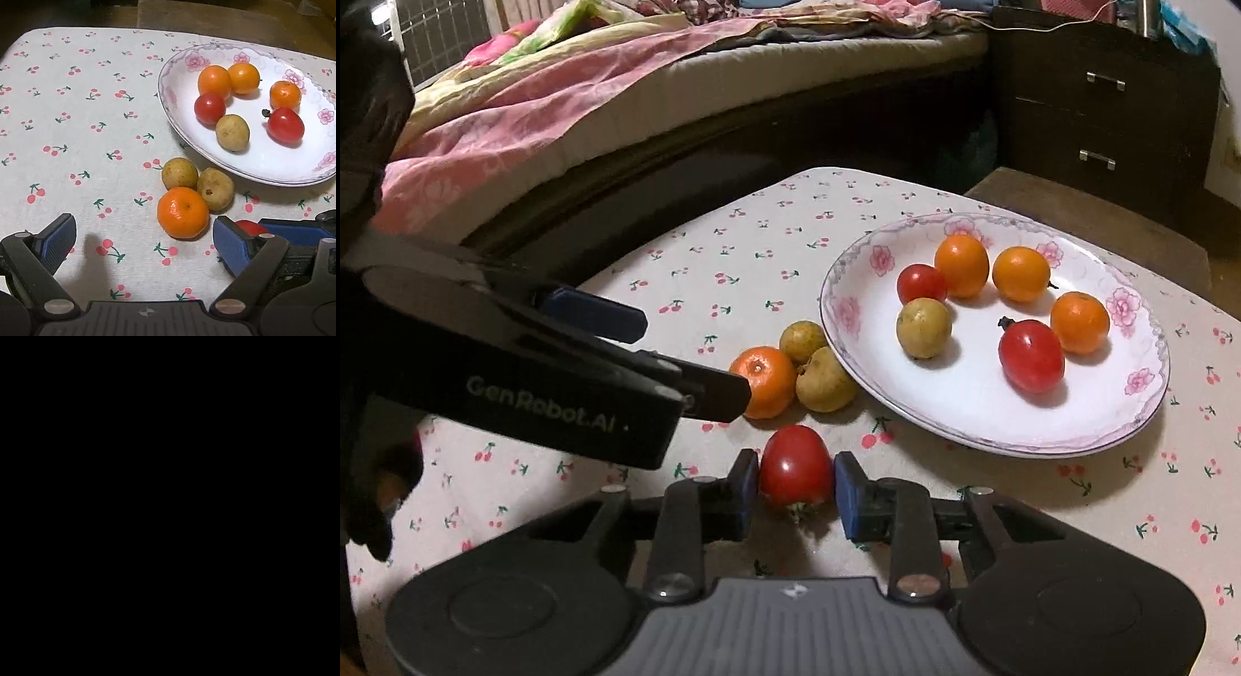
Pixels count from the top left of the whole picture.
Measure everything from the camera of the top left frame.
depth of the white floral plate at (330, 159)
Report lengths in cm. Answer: 22.1 cm.
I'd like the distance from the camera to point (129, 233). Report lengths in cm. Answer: 18.9 cm.
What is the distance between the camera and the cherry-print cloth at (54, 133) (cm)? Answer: 22.8 cm.
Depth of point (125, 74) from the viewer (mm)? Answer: 290 mm.
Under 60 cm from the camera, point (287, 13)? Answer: No.
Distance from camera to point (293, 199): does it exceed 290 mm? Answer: No.
